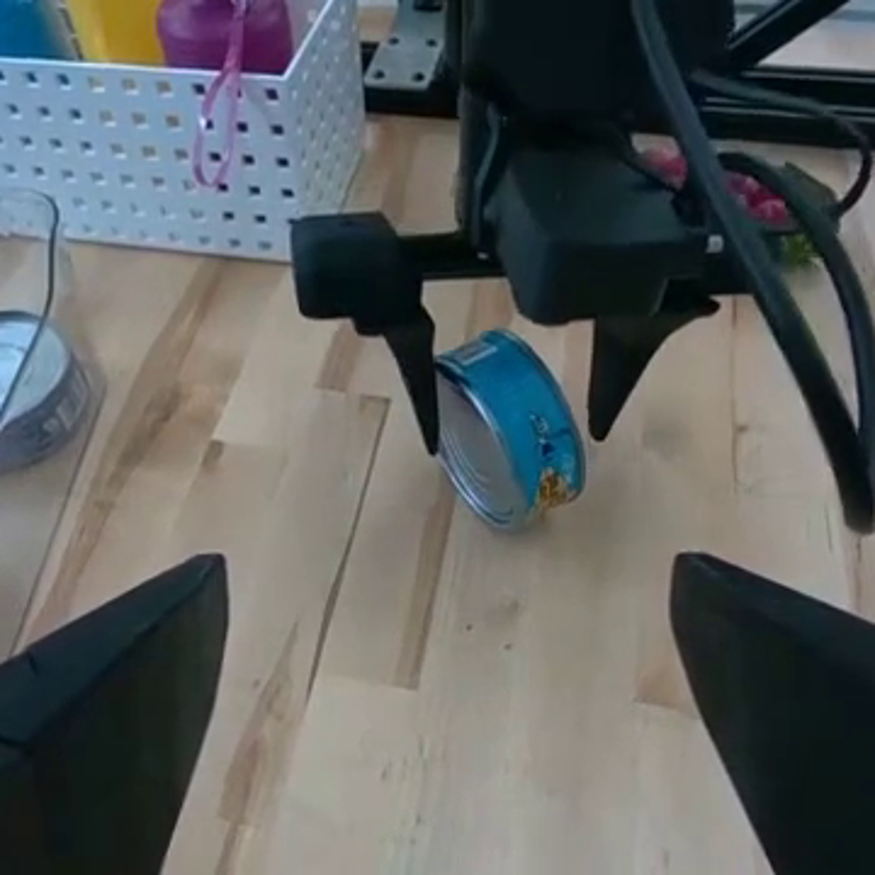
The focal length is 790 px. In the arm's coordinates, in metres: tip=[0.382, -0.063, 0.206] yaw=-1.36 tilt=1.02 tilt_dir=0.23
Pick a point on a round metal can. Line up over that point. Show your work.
Round metal can: pixel (514, 458)
Spot straight below the gripper: below the picture
Offset right in the picture ≈ 0.035 m
Offset up in the picture ≈ 0.139 m
Picture right, in the arm's axes = (cos(yaw), sin(yaw)) = (cos(-1.36), sin(-1.36)) = (0.209, -0.978)
Picture up, in the arm's axes = (-sin(yaw), cos(yaw)) = (0.978, 0.209)
Move = offset right × picture right + offset up × picture up = 0.035 × (0.209, -0.978) + 0.139 × (0.978, 0.209) = (0.143, -0.005) m
New position = tip + move = (0.382, -0.063) + (0.143, -0.005) = (0.525, -0.068) m
Distance to move = √(0.143² + (-0.005)²) = 0.143 m
Already lined up (within 0.02 m)? 0.143 ≥ 0.02, so no
